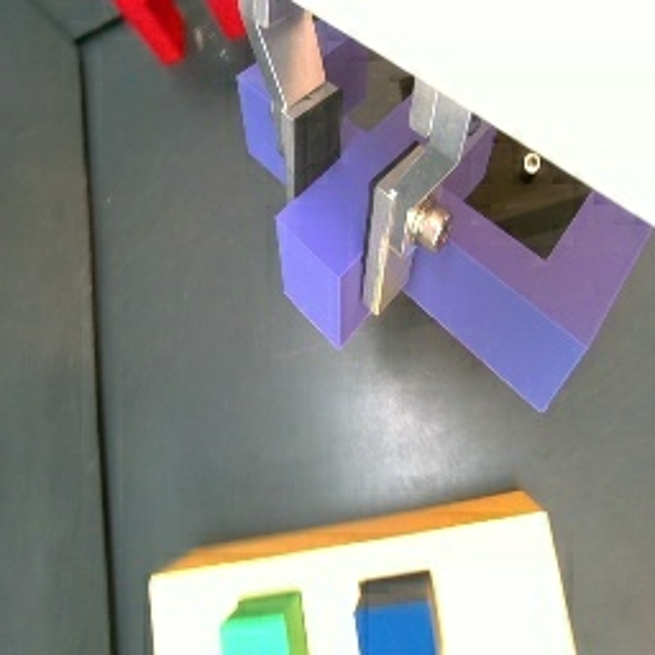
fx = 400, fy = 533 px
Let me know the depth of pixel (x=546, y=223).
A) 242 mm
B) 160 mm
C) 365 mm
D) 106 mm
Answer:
A
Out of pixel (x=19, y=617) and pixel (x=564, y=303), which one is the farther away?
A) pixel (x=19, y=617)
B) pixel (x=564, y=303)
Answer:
A
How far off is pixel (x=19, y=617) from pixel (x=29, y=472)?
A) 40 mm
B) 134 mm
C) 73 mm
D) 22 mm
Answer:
C
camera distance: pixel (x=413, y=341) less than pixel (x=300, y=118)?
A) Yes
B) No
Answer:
B
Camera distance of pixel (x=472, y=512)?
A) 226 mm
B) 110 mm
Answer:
A
